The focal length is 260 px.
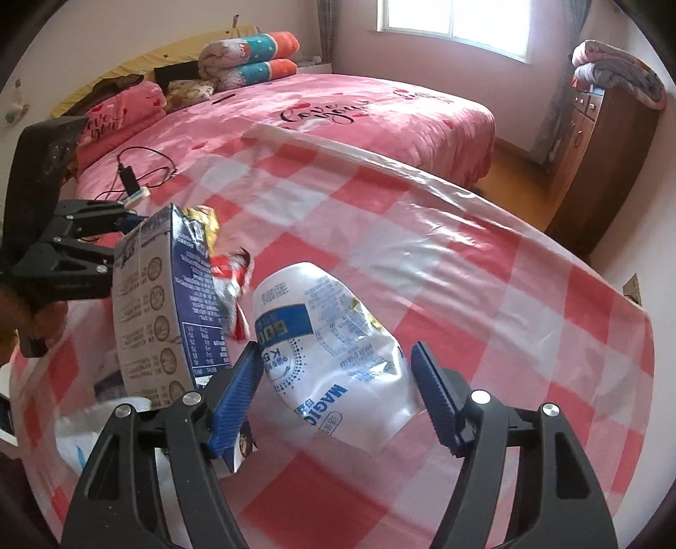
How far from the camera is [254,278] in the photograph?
175 millimetres

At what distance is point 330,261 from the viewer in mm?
181

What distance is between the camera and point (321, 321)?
10.6 cm

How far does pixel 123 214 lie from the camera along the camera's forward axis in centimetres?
15.7

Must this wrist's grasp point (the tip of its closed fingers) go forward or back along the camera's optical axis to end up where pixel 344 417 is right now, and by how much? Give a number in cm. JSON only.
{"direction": "back", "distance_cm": 4.0}

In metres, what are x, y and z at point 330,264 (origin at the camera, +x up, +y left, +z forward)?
(0.011, 0.007, 0.179)

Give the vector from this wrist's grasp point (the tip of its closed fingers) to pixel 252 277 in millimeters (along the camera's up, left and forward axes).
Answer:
(38, 63, 46)

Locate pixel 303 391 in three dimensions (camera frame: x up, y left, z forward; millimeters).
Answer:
(-44, 14, 94)

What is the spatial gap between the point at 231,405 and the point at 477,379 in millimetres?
127

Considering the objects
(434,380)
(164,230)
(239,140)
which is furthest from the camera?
(239,140)

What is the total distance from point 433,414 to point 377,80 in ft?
5.504

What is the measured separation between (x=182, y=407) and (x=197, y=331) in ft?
0.147

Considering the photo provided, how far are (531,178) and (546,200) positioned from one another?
281mm

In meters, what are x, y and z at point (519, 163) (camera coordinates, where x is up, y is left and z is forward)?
(0.914, -1.400, 1.537)

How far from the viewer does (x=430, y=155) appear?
605 millimetres

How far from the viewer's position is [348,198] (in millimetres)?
223

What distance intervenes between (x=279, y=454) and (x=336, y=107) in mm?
889

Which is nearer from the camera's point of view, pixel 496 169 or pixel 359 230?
pixel 359 230

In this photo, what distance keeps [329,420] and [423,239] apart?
0.485 ft

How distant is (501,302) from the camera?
15.5 centimetres

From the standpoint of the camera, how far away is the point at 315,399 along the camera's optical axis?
9.3cm

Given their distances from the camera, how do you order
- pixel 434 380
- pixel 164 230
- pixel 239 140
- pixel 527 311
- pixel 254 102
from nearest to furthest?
pixel 434 380 → pixel 164 230 → pixel 527 311 → pixel 239 140 → pixel 254 102

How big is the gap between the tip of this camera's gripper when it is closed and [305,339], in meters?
0.033

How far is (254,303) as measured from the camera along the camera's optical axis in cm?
11.5

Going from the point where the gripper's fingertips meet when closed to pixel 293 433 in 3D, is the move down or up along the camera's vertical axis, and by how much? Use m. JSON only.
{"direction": "down", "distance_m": 0.043}

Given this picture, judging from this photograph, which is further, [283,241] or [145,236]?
[283,241]

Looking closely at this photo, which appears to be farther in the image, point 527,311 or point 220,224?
point 220,224
